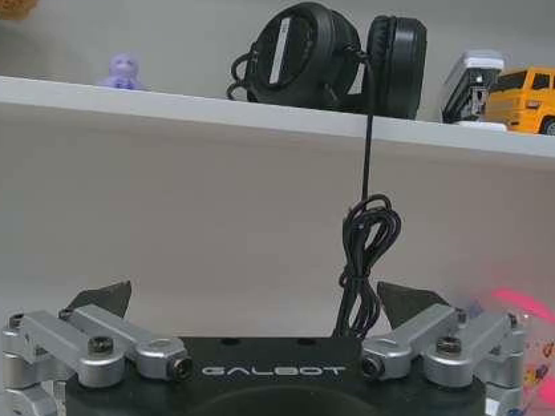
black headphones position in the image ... (336, 55)
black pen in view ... False.
